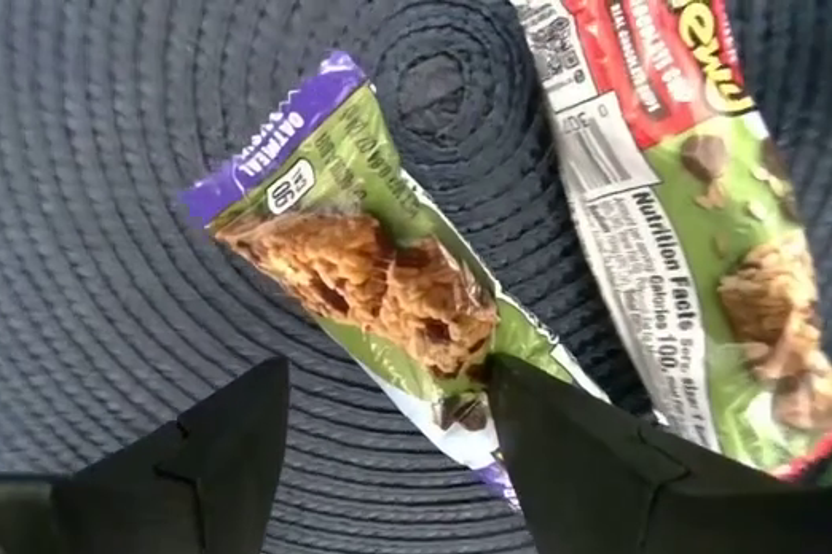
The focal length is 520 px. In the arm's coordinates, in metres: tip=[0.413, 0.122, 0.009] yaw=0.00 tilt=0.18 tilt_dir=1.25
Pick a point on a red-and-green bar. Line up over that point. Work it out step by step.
Red-and-green bar: pixel (676, 223)
Where the gripper would land: (393, 381)
Offset right in the image ≈ 0.049 m
Offset up in the image ≈ 0.033 m
Image right, in the arm's axes = (cos(yaw), sin(yaw)) = (cos(0.00), sin(0.00)) = (1.000, 0.000)
Image up, in the arm's axes = (-sin(yaw), cos(yaw)) = (0.000, 1.000)
Move = offset right × image right + offset up × image up = 0.049 × (1.000, 0.000) + 0.033 × (0.000, 1.000) = (0.049, 0.033) m
Target = tip + move = (0.413, 0.122) + (0.049, 0.033) = (0.462, 0.155) m
Distance to move = √(0.049² + 0.033²) = 0.059 m
Lined up to begin with (within 0.02 m)? 0.059 ≥ 0.02, so no
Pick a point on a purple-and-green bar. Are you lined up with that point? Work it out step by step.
Purple-and-green bar: pixel (375, 295)
Where the gripper would land: (393, 381)
Offset right in the image ≈ -0.005 m
Offset up in the image ≈ 0.020 m
Image right, in the arm's axes = (cos(yaw), sin(yaw)) = (cos(0.00), sin(0.00)) = (1.000, 0.000)
Image up, in the arm's axes = (-sin(yaw), cos(yaw)) = (0.000, 1.000)
Move = offset right × image right + offset up × image up = -0.005 × (1.000, 0.000) + 0.020 × (0.000, 1.000) = (-0.005, 0.020) m
Target = tip + move = (0.413, 0.122) + (-0.005, 0.020) = (0.408, 0.142) m
Distance to move = √((-0.005)² + 0.020²) = 0.021 m
Lined up (within 0.02 m)? 0.021 ≥ 0.02, so no
